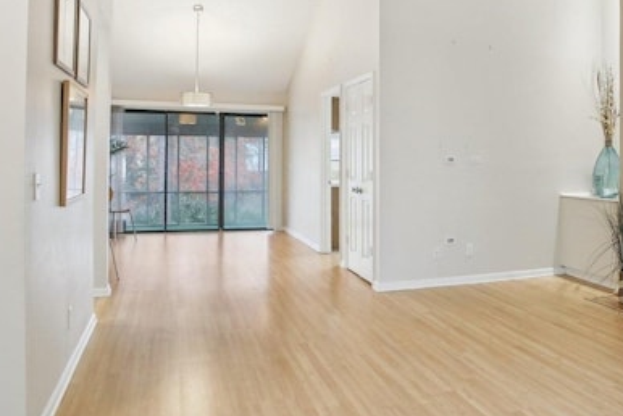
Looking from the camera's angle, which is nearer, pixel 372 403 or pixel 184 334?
pixel 372 403

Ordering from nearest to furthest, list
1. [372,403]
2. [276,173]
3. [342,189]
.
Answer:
[372,403] < [342,189] < [276,173]

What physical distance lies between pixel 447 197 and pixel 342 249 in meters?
1.62

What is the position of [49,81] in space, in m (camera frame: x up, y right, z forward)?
(0.62, -1.26, 2.75)

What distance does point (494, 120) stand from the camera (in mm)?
5619

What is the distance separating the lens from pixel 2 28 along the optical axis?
7.63 feet

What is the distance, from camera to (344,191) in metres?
6.58

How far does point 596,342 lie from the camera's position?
3.78m

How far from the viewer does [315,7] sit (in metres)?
7.62

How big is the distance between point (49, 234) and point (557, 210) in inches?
197

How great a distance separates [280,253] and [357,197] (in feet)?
6.26

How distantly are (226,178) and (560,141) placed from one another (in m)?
6.11

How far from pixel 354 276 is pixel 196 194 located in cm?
492

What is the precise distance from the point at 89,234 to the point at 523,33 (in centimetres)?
463

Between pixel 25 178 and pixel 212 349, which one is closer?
pixel 25 178

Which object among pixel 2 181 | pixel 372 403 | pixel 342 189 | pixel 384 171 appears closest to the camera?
pixel 2 181

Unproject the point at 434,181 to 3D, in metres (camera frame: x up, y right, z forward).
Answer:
(0.27, 1.26, 5.50)

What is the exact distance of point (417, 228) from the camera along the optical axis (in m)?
5.48

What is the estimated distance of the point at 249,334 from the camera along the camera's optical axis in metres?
4.19

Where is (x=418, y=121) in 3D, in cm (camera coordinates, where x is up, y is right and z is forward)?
(87, 108, 540)

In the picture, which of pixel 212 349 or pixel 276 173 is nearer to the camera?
pixel 212 349

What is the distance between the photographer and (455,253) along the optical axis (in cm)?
562

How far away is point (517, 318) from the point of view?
441 cm
